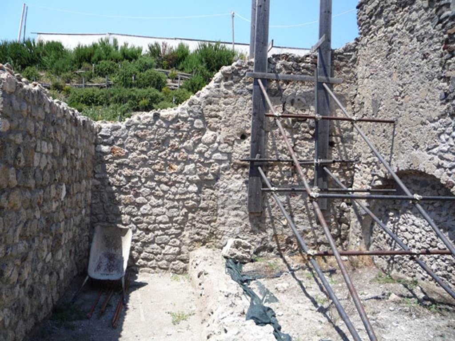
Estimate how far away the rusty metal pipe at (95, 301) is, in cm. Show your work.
Edges: (102, 288), (88, 317)
Actual size ≈ 37.2 cm
Apparent size = √((102 - 88)² + (317 - 288)²) = 32 px
Focal length ≈ 380 px
Depth = focal length · actual size / apparent size = 380 · 37.2 / 32 = 441.8 cm
